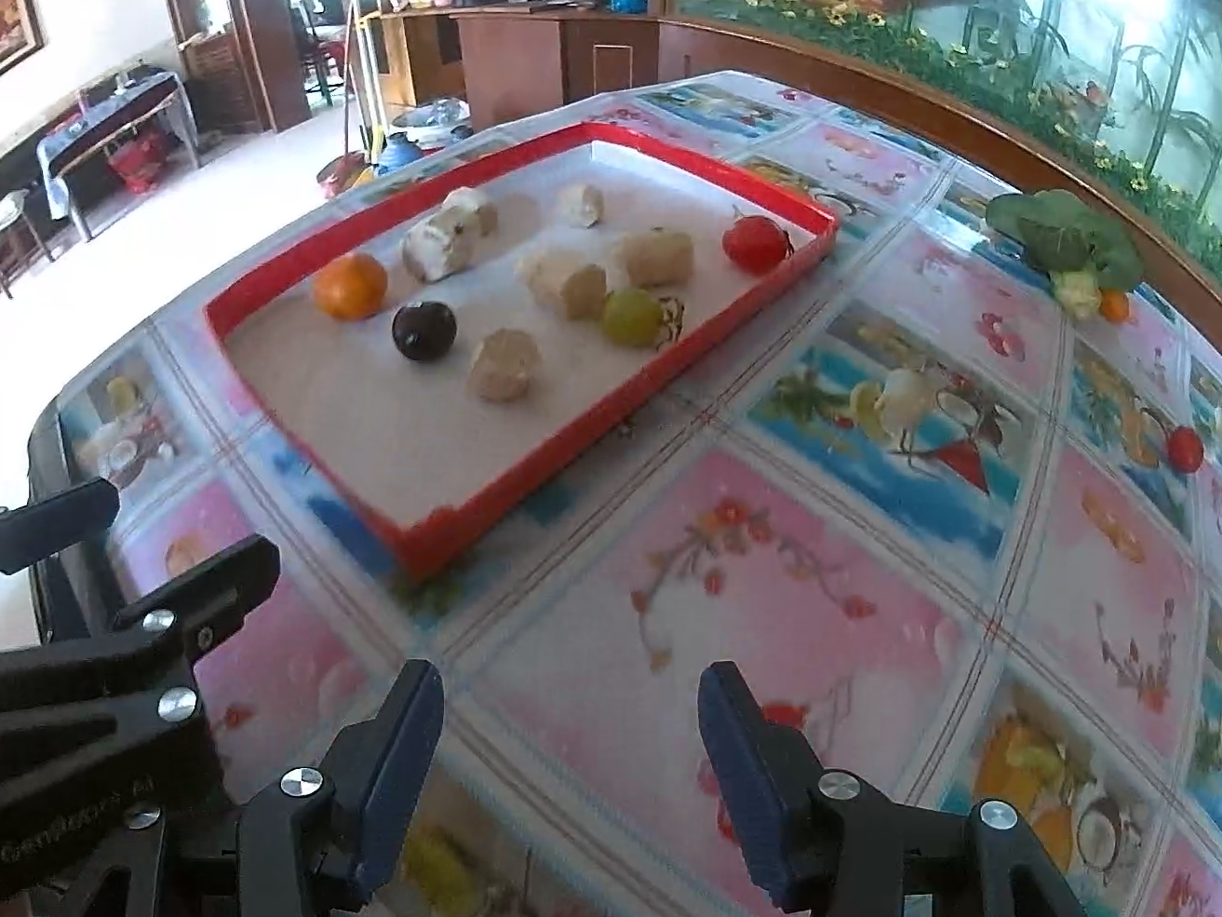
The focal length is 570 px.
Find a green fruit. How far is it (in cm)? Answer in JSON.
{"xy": [633, 316], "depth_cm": 22.8}
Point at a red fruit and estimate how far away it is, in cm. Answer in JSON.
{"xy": [757, 244], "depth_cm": 25.5}
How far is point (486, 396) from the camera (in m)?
0.221
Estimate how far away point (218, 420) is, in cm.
23.0
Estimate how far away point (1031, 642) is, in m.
0.163
